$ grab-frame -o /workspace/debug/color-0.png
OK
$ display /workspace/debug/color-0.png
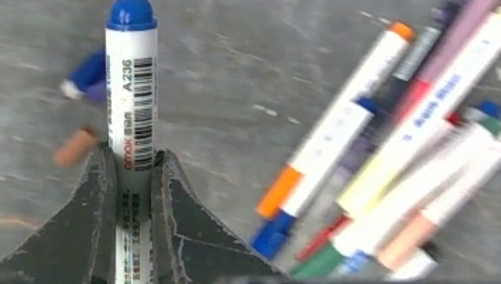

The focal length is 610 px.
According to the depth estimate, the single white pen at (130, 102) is 0.128 metres from the camera.
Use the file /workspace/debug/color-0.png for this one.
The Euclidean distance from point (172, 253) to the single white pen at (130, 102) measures 0.050 metres.
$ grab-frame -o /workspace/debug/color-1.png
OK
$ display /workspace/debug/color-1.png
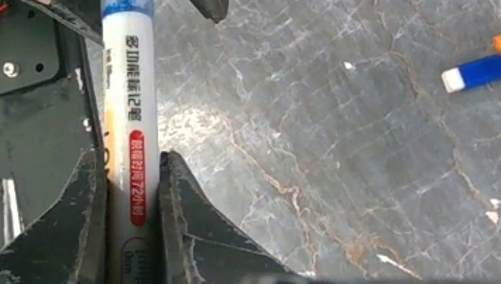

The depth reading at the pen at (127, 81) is 0.123 metres.
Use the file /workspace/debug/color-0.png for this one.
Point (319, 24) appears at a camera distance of 0.349 metres.
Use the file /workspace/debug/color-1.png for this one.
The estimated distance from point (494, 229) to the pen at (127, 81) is 0.279 metres.
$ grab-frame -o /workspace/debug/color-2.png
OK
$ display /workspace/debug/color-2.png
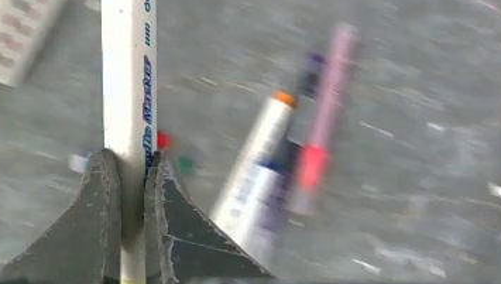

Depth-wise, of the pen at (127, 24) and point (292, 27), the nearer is the pen at (127, 24).
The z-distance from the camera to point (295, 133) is 0.378 metres.
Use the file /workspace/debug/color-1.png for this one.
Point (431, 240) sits 0.355 metres from the camera.
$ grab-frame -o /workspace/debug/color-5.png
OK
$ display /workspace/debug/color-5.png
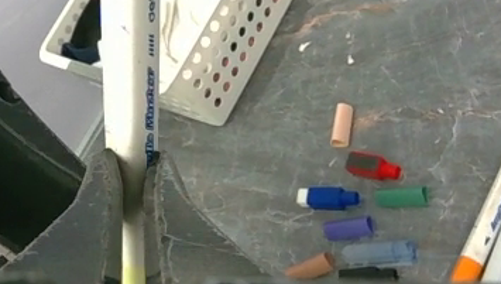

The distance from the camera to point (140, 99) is 0.123 metres.
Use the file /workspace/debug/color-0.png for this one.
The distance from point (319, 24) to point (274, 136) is 0.067 metres.
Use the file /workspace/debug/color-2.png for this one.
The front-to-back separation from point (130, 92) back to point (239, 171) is 0.245 metres.
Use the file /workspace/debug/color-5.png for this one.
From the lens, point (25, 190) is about 0.176 metres away.
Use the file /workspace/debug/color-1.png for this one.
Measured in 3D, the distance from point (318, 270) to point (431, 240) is 0.062 metres.
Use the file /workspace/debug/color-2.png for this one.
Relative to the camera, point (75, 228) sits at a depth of 0.093 metres.
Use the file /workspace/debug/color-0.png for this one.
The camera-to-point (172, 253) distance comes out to 0.086 metres.
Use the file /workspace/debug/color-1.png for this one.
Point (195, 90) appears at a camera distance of 0.386 metres.
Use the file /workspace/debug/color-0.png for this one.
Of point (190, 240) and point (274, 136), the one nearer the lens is point (190, 240).
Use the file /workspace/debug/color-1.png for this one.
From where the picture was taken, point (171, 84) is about 0.389 metres away.
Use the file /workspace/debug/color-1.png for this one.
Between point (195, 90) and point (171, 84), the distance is 0.017 metres.
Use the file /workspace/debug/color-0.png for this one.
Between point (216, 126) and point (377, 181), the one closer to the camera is point (377, 181).
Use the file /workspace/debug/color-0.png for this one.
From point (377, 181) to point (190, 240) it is 0.224 metres.
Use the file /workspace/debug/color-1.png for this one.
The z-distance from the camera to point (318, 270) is 0.362 metres.
